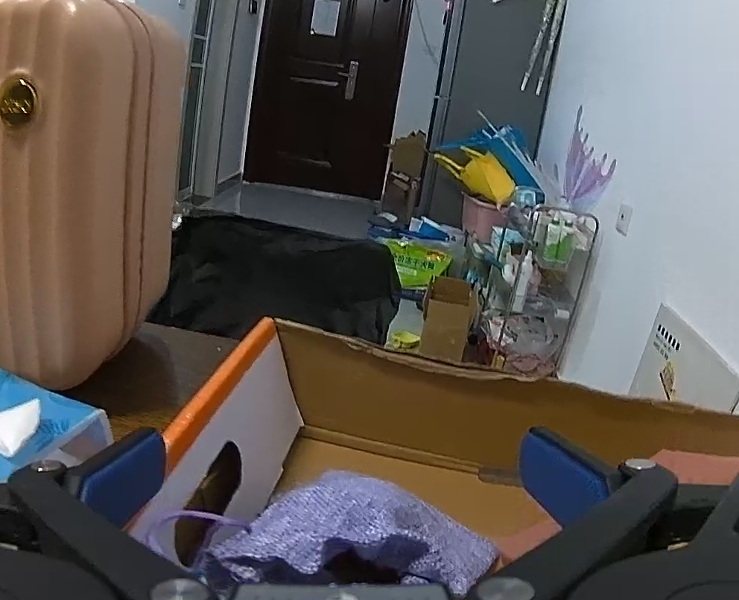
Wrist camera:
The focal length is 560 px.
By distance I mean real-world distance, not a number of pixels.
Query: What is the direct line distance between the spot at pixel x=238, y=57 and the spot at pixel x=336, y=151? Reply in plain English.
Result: approx 109 cm
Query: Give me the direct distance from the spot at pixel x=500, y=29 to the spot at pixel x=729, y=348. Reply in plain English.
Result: My estimate is 205 cm.
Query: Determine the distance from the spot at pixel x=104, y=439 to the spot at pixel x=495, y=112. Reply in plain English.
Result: Estimated: 266 cm.
